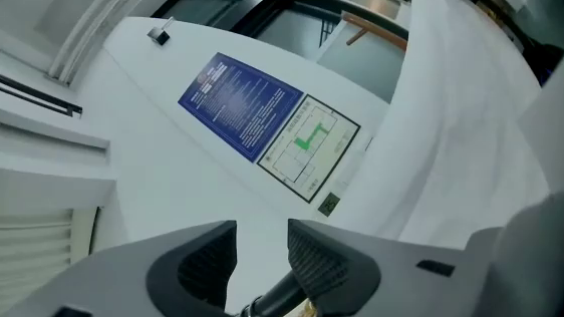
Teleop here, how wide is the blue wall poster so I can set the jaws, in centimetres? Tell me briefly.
About 29.3cm, judging by the image.
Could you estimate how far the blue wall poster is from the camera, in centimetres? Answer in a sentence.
It's about 54.6cm away.
